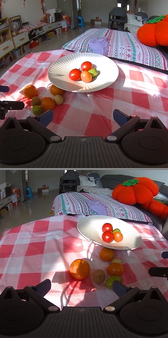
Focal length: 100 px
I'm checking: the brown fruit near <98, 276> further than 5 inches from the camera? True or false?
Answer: True.
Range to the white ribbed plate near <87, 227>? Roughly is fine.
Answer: 12 inches.
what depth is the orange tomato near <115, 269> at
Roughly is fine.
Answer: 8 inches.
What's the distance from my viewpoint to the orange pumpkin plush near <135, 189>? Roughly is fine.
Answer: 17 inches.
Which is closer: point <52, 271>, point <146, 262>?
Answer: Point <52, 271>.
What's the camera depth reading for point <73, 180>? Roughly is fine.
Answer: 78 inches.
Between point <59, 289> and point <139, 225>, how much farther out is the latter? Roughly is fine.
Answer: 11 inches.
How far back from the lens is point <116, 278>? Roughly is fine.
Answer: 7 inches.
